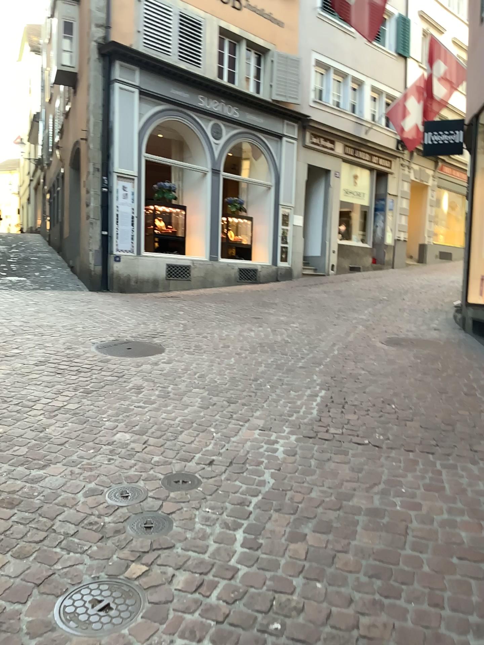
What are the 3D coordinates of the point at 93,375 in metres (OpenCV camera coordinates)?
(-1.20, 0.49, 4.35)

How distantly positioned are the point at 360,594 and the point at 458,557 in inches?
19.1

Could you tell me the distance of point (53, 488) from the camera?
2.56 m

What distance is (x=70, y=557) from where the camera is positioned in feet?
6.83

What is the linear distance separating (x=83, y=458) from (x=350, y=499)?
1.42 meters

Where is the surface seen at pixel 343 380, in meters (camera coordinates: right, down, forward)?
(0.87, 0.56, 4.59)

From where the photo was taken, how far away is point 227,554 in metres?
2.12

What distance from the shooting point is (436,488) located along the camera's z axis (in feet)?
8.65

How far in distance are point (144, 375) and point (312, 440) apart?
5.75 ft

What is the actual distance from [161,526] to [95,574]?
376mm

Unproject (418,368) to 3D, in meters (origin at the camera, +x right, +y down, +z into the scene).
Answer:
(1.64, 0.48, 4.96)

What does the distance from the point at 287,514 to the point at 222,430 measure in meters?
1.06

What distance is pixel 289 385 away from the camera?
4.46 meters

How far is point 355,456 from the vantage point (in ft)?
9.95

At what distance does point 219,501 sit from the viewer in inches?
99.5

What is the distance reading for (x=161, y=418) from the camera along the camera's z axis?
3.56 m

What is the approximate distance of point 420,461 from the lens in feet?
9.69
